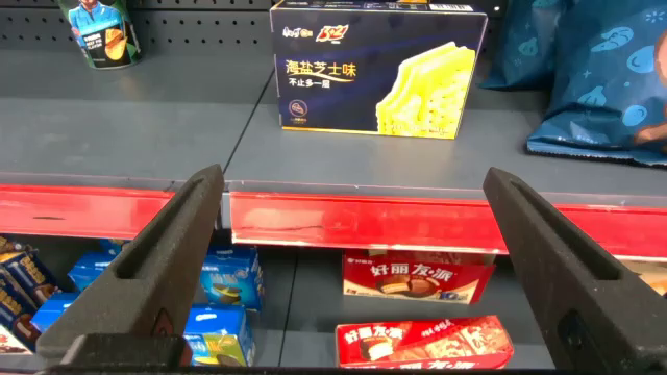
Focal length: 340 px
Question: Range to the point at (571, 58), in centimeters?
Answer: The z-distance from the camera to the point at (571, 58) is 29.3 centimeters.

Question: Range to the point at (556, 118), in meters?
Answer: Relative to the camera, the point at (556, 118) sits at a depth of 0.292 meters.

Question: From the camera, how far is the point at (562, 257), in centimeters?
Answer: The point at (562, 257) appears at a camera distance of 8.2 centimeters.

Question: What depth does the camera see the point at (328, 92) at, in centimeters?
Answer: The z-distance from the camera to the point at (328, 92) is 30.1 centimeters.

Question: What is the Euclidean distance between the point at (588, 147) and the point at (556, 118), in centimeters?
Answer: The distance separating the point at (588, 147) and the point at (556, 118) is roughly 3.5 centimeters.

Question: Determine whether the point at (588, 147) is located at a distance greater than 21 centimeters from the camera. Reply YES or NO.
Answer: YES

